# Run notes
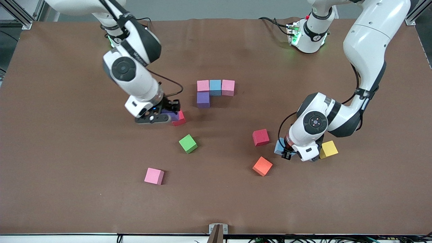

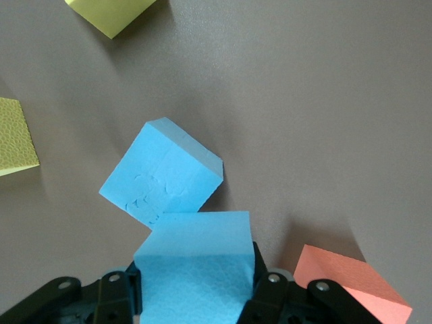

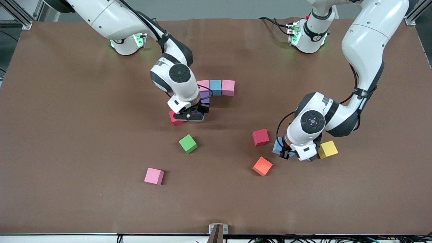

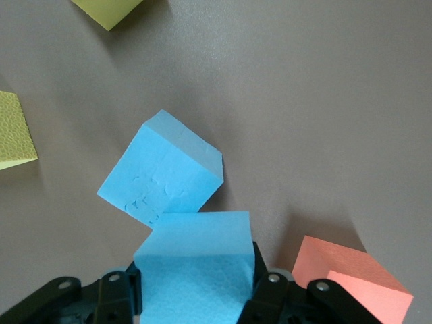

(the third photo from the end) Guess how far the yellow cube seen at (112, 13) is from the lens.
Approximately 7.6in.
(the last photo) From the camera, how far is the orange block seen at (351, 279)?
Looks like 7.0in.
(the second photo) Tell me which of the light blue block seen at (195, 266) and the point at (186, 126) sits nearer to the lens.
The light blue block seen at (195, 266), by the look of it.
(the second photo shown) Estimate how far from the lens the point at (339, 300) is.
It's roughly 3.9in from the lens.
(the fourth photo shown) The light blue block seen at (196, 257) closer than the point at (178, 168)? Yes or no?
Yes
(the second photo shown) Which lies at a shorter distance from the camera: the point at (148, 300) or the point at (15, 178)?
It's the point at (148, 300).
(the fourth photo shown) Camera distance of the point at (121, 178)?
The point at (121, 178) sits about 6.6in away.
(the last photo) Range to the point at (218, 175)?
It's roughly 6.8in from the lens.
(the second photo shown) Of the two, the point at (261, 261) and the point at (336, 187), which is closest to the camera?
It's the point at (261, 261).
